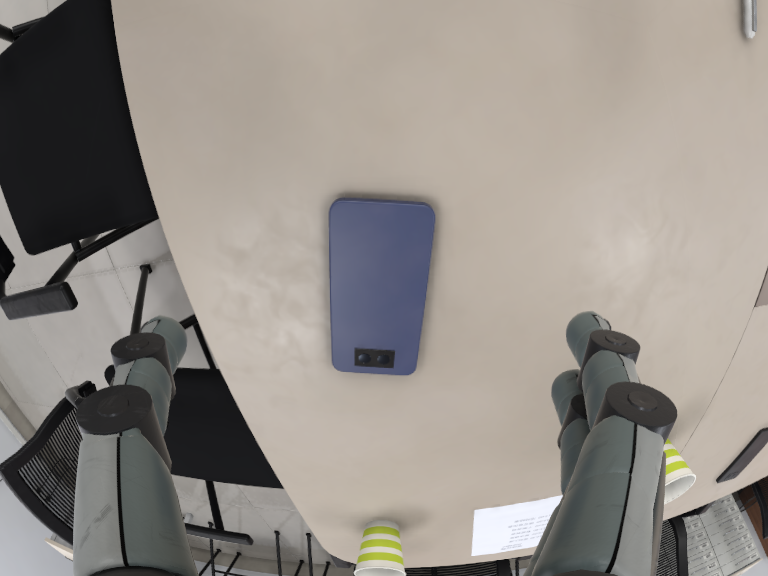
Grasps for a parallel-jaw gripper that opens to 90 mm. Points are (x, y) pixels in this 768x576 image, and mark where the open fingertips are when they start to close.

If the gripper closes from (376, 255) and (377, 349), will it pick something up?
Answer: No

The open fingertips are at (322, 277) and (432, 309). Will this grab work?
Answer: Yes

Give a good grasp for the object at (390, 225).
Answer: [[320, 290], [435, 297]]

